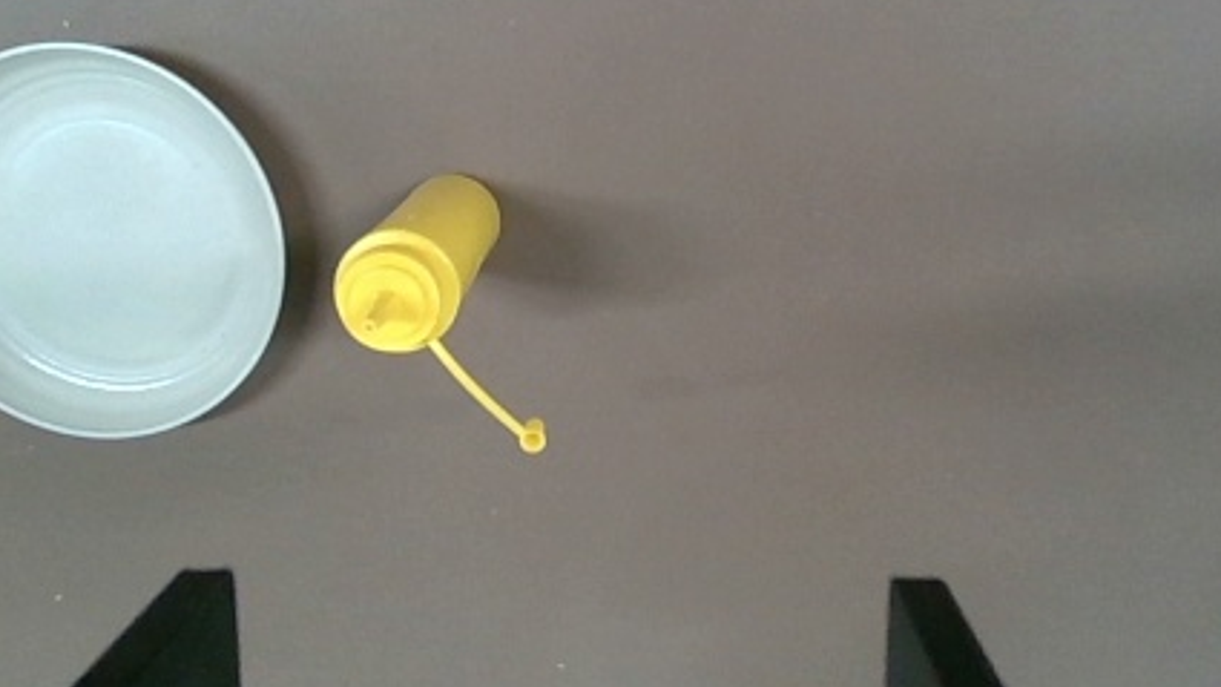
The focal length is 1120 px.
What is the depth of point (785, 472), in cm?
57.2
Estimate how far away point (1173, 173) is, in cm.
53.5
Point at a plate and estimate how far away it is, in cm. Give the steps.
Pixel: (84, 248)
Edges: (84, 44), (84, 435)
Apparent size = 435 - 44 = 391 px
Actual size ≈ 19.7 cm
Distance = focal length × actual size / apparent size = 1120 × 19.7 / 391 = 56.4 cm
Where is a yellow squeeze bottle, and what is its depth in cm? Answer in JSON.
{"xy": [403, 277], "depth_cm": 40.4}
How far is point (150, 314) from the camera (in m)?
0.561
